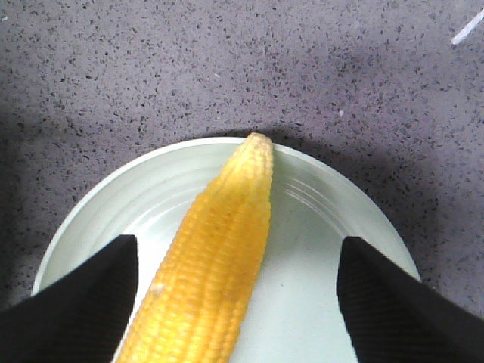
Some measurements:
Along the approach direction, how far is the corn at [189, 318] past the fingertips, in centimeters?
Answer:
1.4
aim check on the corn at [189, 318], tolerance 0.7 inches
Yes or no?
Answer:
no
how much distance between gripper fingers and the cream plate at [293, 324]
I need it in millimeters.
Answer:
99
